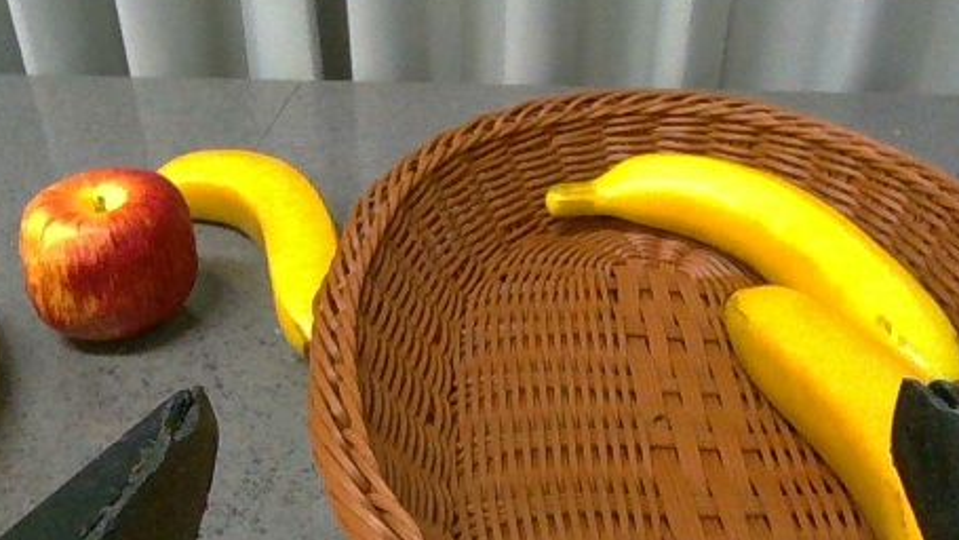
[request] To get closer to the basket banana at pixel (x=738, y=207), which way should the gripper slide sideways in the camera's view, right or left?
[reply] right
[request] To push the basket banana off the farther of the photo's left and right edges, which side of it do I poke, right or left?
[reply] right
